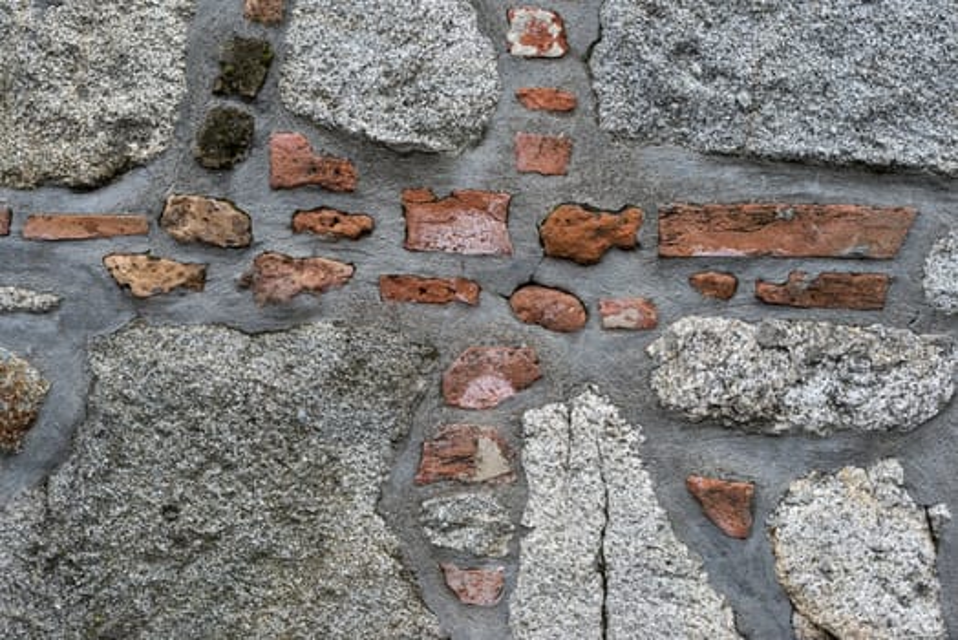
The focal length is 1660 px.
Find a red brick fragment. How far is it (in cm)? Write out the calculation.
Position in the image: (783, 231)
Edge pixels: (659, 231), (907, 231)
Span in pixels = 907 - 659 = 248 px
Actual span: about 23.5 cm
Depth = focal length * actual span / span in pixels = 1660 * 23.5 / 248 = 157.3 cm
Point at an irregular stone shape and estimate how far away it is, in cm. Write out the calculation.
Position in the image: (801, 375)
Edge pixels: (655, 368), (951, 383)
Span in pixels = sqrt((951 - 655)^2 + (383 - 368)^2) = 296 px
Actual span: about 28.0 cm
Depth = focal length * actual span / span in pixels = 1660 * 28.0 / 296 = 157.0 cm
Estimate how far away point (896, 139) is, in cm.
155.8
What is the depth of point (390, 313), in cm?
158.1
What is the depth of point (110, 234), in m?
1.577
